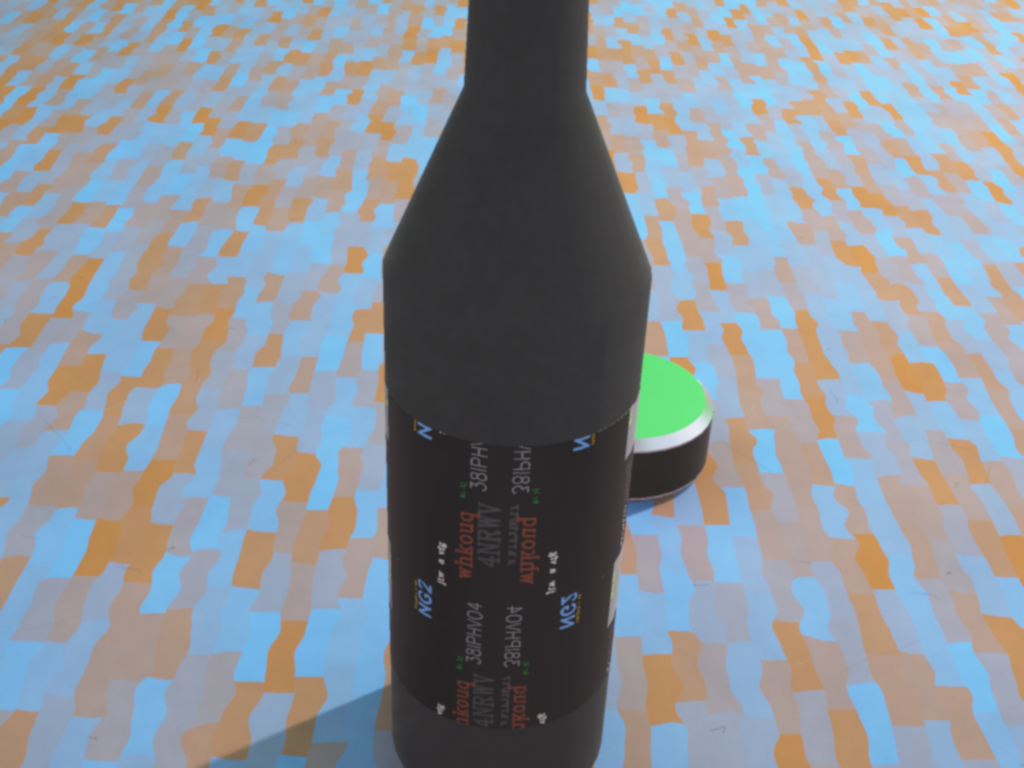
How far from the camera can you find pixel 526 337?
320 millimetres

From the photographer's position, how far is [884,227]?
83.0 centimetres

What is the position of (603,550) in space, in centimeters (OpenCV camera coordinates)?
(2.8, 5.0, 37.4)

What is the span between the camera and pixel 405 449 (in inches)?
14.04

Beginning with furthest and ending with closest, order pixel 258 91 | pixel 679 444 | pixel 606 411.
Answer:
pixel 258 91 → pixel 679 444 → pixel 606 411

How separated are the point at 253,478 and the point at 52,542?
0.298 feet

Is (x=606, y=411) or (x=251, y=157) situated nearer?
(x=606, y=411)

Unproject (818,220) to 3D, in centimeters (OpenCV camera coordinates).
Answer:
(20.6, -11.0, 83.6)

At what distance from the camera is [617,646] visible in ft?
1.595

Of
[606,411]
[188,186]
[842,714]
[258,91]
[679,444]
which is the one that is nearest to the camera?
[606,411]

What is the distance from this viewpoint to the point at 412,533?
370 millimetres

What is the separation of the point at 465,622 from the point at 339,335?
0.333 metres

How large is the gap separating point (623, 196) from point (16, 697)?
0.957ft

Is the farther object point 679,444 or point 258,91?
point 258,91

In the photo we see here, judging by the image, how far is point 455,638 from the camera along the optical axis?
37.9 cm

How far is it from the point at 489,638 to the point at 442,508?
4.8 cm

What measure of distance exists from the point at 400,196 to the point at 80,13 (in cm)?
52.0

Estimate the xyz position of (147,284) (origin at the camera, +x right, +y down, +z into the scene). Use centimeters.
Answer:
(-21.2, -5.8, 72.4)

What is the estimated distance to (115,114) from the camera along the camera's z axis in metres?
0.955

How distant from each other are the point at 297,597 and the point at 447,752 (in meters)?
0.121

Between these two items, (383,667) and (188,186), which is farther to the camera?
(188,186)

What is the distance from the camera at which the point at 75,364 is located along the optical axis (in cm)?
64.7

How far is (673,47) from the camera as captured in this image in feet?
3.785
